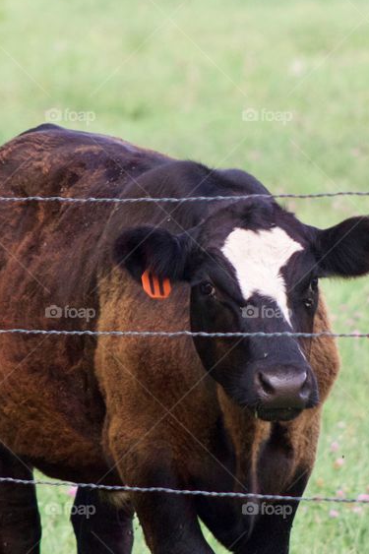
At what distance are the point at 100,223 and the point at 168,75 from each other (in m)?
26.8

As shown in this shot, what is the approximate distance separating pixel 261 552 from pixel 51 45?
30909 millimetres

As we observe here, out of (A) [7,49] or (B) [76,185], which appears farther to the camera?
(A) [7,49]

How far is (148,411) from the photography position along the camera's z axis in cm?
1006

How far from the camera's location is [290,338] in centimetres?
909

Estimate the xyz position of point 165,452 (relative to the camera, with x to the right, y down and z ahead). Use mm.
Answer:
(-61, 572, 9934)

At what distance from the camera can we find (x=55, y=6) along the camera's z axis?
157 feet

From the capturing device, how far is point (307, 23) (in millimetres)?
42438

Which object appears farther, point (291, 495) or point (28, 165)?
point (28, 165)

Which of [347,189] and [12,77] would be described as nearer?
[347,189]

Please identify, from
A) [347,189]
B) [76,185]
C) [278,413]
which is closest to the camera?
[278,413]

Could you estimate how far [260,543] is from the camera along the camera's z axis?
33.3 feet

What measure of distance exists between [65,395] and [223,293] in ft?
5.71

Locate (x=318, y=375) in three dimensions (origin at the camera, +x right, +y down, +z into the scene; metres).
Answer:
(0.44, 0.33, 10.06)

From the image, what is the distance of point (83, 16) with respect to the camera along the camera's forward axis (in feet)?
150

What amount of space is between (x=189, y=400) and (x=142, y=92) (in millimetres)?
26273

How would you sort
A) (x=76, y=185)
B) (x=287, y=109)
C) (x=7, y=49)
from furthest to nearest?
(x=7, y=49) → (x=287, y=109) → (x=76, y=185)

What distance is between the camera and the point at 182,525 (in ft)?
32.4

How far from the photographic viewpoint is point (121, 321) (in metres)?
10.4

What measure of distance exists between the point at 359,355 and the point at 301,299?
10.2 metres

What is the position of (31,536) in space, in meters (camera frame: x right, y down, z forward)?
(-0.60, 1.02, 11.96)

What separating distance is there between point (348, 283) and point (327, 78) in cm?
1544

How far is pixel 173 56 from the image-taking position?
4014 centimetres
